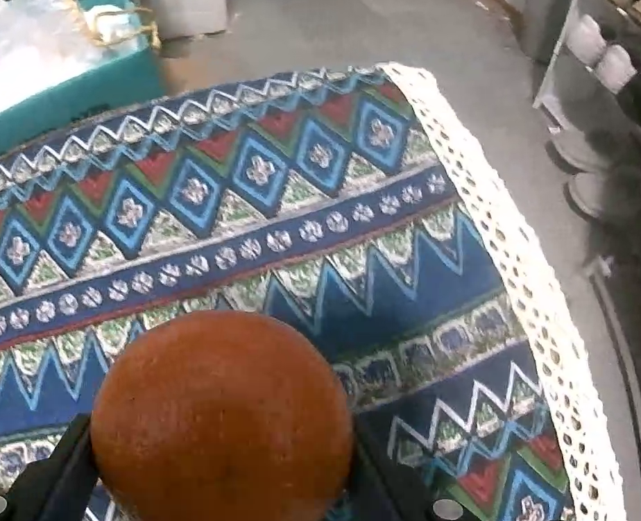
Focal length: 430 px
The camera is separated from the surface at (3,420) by 16 centimetres.
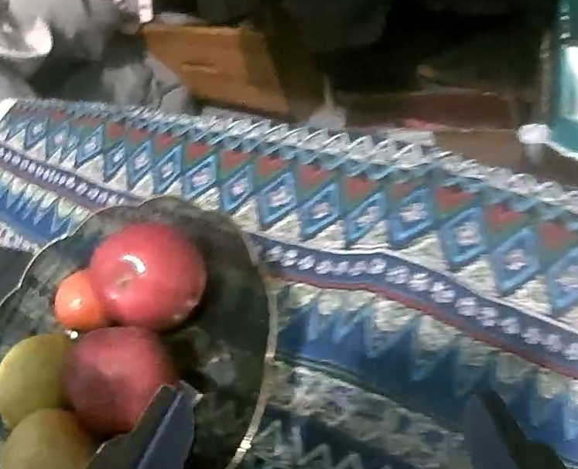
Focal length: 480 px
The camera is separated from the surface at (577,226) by 26 centimetres.
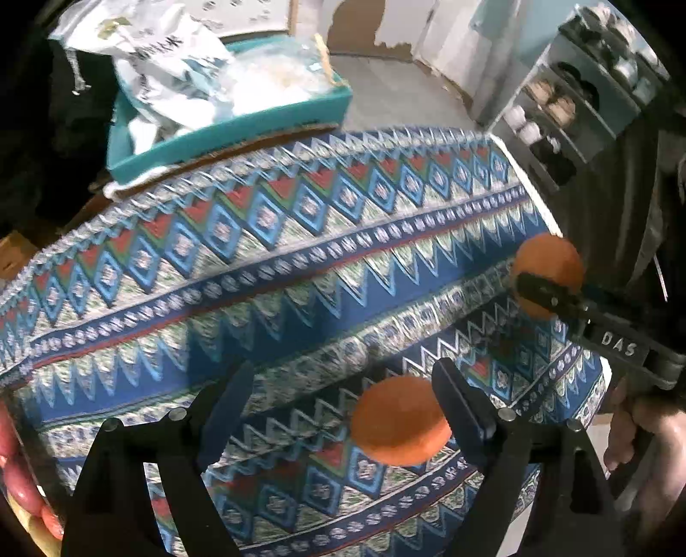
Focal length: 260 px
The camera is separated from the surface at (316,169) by 21 centimetres.
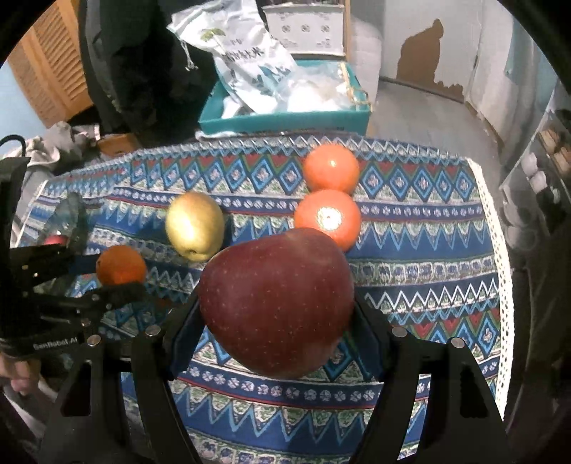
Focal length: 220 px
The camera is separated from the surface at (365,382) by 16 centimetres.
